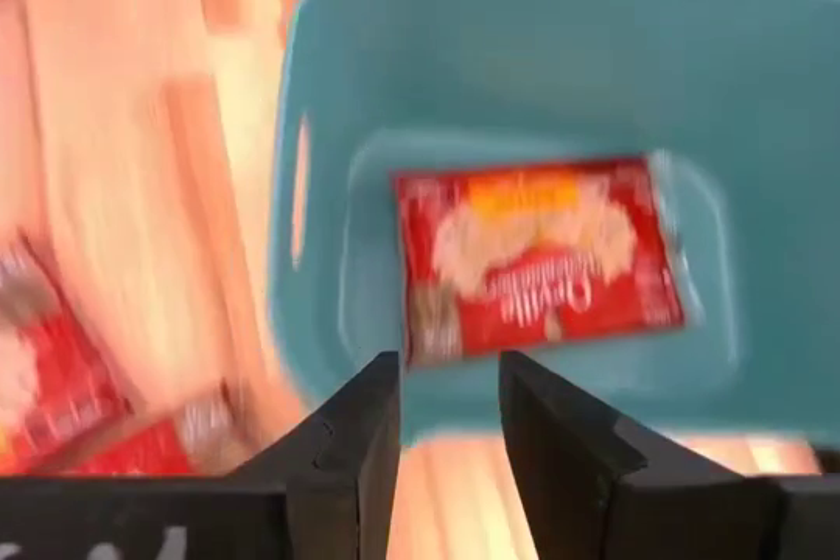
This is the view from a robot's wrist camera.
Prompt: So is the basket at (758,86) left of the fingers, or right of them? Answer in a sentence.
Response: To center on the basket at (758,86), the arm must translate right.

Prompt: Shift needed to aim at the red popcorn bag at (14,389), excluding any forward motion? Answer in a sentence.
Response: Lining the jaws up with the red popcorn bag at (14,389) requires a translation of 191 millimeters left and 71 millimeters down.

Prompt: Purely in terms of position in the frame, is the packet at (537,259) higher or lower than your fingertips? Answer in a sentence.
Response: In the frame, the packet at (537,259) appears higher than the fingertips.

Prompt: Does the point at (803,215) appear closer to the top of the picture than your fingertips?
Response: Yes.

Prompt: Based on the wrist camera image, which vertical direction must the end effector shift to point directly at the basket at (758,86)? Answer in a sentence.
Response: To point straight at the basket at (758,86), the robot's hand shifts in its camera picture up.

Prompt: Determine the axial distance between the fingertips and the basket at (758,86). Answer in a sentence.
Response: The axial distance from the jaws to the basket at (758,86) is 179 millimeters.

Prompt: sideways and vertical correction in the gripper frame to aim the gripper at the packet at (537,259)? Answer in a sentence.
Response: The sideways and vertical offset from the gripper's axis to the packet at (537,259) is 59 millimeters right and 30 millimeters down.

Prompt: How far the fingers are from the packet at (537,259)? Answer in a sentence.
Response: The packet at (537,259) lies roughly 180 millimeters from the fingertips.

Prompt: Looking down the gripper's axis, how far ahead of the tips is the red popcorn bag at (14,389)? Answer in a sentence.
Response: Counting only the direction the gripper points, the red popcorn bag at (14,389) is ahead of the jaw tips by 100 millimeters.

